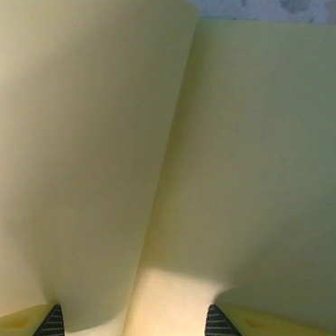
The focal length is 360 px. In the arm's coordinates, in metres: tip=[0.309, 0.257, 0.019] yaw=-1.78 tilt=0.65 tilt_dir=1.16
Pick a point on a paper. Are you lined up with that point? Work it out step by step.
Paper: pixel (157, 151)
Spot straight below the gripper: (161, 299)
Error right in the image ≈ 0.003 m
Error up in the image ≈ 0.046 m
Image right, in the arm's axes = (cos(yaw), sin(yaw)) = (cos(-1.78), sin(-1.78)) = (-0.208, -0.978)
Image up, in the arm's axes = (-sin(yaw), cos(yaw)) = (0.978, -0.208)
Move = error right × image right + error up × image up = 0.003 × (-0.208, -0.978) + 0.046 × (0.978, -0.208) = (0.044, -0.013) m
New position = tip + move = (0.309, 0.257) + (0.044, -0.013) = (0.353, 0.244) m
Length of the move = √(0.044² + (-0.013)²) = 0.046 m
Lined up (within 0.02 m)? 0.046 ≥ 0.02, so no
